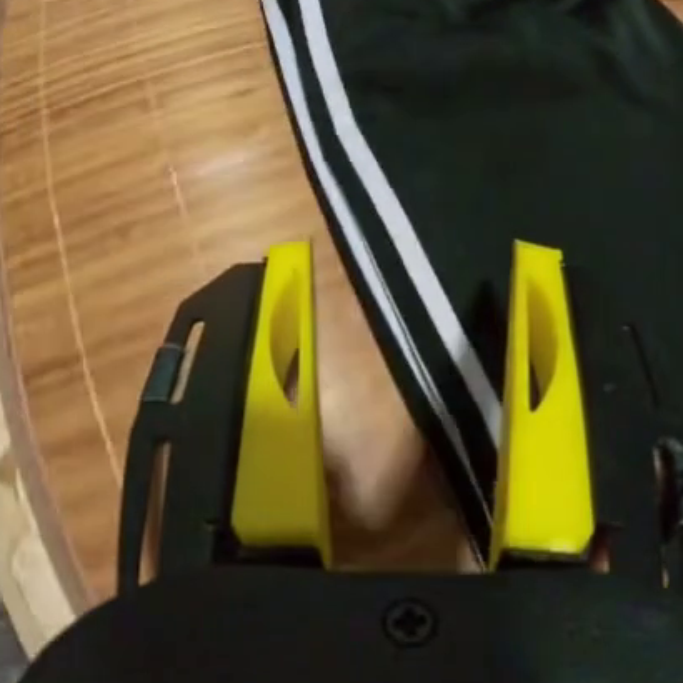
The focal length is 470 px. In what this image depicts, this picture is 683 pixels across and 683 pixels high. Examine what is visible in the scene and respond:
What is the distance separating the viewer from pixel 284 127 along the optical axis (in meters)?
0.24

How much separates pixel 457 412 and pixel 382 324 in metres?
0.05

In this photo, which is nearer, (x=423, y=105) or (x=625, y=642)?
(x=625, y=642)

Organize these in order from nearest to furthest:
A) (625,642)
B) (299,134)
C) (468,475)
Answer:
(625,642), (468,475), (299,134)

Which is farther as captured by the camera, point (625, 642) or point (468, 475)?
point (468, 475)

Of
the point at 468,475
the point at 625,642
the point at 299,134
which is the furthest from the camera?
the point at 299,134

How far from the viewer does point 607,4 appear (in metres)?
0.24

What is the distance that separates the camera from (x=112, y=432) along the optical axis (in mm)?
207

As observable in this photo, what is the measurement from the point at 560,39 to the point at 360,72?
0.14 m

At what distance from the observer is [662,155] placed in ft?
0.73

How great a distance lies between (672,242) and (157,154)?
28.9 cm

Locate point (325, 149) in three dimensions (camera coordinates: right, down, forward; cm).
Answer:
(-0.9, -9.5, 22.1)

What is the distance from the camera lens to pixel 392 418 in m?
0.22

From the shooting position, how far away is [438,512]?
8.13 inches

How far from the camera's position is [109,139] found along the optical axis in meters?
0.24

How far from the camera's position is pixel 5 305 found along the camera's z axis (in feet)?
0.70

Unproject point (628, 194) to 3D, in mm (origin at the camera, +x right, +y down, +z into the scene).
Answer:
(157, -77, 216)

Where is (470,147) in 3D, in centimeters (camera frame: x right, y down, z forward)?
(6.5, -9.9, 21.9)

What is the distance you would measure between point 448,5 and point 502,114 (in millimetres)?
89

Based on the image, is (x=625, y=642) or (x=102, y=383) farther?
(x=102, y=383)

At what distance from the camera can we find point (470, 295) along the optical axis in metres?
0.20

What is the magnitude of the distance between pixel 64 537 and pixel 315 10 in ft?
0.98

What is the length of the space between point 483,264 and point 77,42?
303 millimetres
